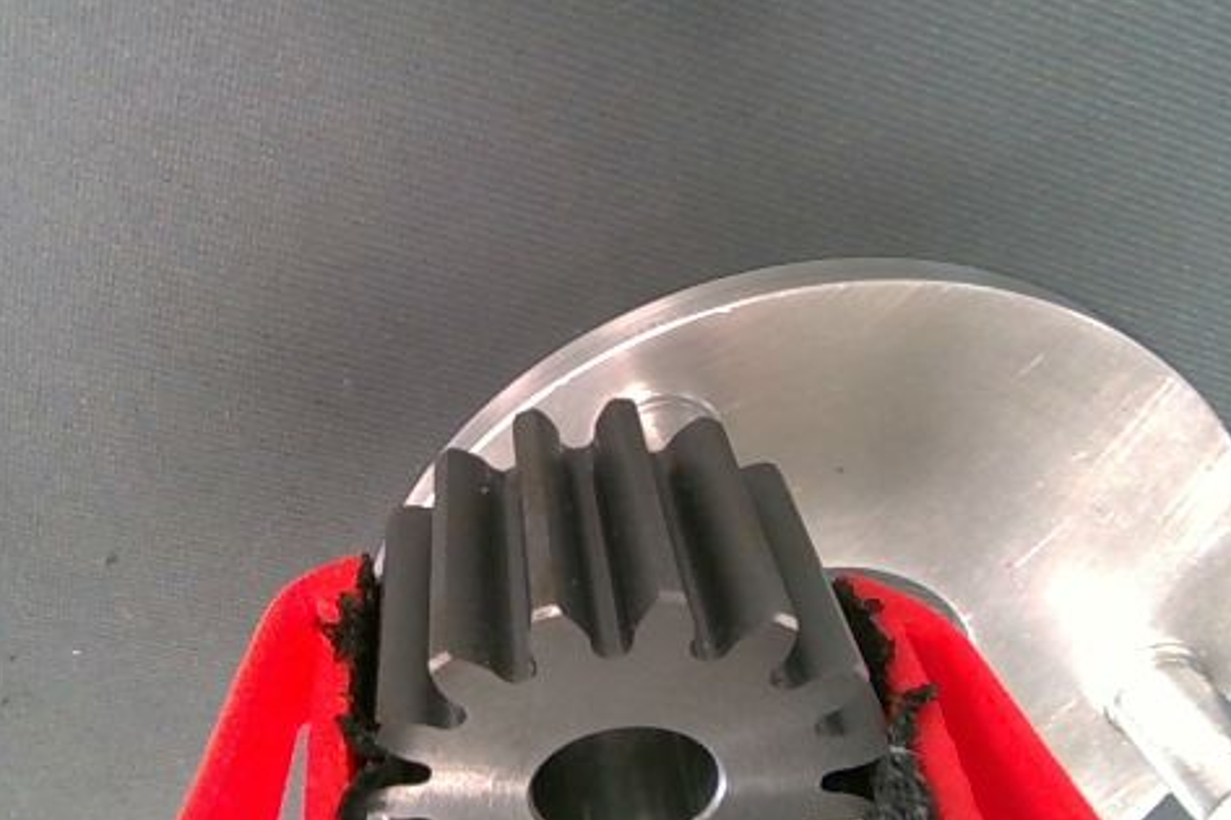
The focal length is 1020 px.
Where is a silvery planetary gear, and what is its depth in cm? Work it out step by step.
Location: (615, 701)
Edges: (375, 712), (862, 663)
Size in the image = sqrt((862 - 375)^2 + (712 - 663)^2) = 489 px
Actual size: about 3.7 cm
Depth = focal length * actual size / size in the image = 1020 * 3.7 / 489 = 7.7 cm
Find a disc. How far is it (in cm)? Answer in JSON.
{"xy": [1011, 480], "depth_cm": 13.3}
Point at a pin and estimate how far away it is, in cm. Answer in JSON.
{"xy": [1221, 761], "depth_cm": 13.5}
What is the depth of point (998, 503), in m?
0.14
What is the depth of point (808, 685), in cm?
7.5
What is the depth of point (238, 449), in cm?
13.5
